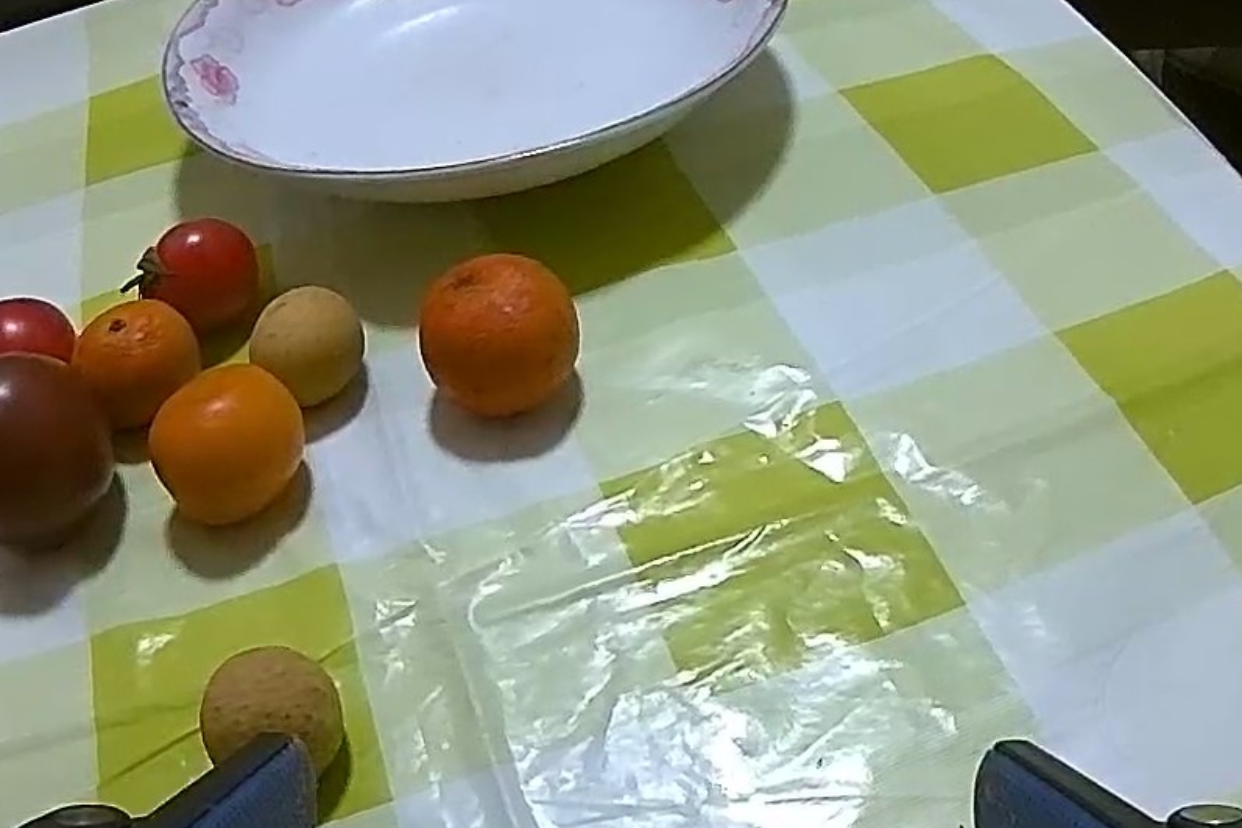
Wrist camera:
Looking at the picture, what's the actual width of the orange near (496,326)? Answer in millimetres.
roughly 33 millimetres
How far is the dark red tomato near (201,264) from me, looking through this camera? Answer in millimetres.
roughly 258 millimetres
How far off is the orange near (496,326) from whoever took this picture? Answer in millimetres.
roughly 231 millimetres
